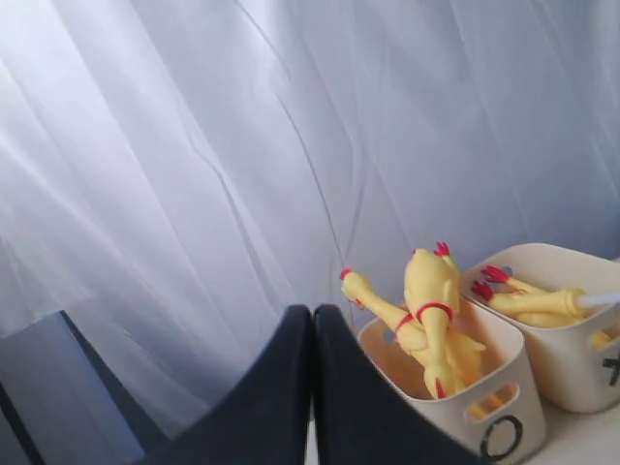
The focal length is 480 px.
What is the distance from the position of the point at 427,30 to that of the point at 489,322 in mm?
548

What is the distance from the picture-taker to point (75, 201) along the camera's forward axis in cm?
86.8

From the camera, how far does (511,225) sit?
103.1 centimetres

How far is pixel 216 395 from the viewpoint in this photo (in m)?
1.044

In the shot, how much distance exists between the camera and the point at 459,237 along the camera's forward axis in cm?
101.3

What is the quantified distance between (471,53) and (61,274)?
2.946 ft

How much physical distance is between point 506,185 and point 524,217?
87 mm

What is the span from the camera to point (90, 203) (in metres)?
0.871

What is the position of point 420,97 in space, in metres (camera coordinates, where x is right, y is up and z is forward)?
(0.218, 0.222, 0.934)

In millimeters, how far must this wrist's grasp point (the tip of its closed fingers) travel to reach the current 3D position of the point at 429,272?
653

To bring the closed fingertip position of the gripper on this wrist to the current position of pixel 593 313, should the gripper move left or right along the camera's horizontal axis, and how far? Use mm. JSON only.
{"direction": "right", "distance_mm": 378}

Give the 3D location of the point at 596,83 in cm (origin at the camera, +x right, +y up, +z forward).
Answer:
(58.8, 26.0, 98.8)

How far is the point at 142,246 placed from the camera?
0.905 metres

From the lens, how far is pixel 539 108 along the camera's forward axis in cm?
98.2

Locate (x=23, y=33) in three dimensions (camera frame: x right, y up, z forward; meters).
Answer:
(-0.466, 0.290, 0.786)

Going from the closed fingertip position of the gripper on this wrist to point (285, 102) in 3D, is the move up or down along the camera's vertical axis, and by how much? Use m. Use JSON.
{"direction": "up", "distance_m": 0.233}

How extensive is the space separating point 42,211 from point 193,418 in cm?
55.6

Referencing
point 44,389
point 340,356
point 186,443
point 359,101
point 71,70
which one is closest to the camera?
point 186,443

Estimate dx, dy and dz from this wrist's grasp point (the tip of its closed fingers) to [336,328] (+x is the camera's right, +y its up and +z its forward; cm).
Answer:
(0.4, 0.7, -1.9)

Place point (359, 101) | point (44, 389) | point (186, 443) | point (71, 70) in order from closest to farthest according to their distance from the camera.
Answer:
point (186, 443) < point (71, 70) < point (359, 101) < point (44, 389)

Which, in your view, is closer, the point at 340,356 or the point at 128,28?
the point at 340,356

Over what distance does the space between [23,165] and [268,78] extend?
45.3 centimetres

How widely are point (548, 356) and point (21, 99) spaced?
0.898 m

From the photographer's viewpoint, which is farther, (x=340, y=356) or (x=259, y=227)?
(x=259, y=227)

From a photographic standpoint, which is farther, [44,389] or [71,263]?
[44,389]

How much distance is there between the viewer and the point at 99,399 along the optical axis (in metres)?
1.101

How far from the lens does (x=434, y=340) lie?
663 millimetres
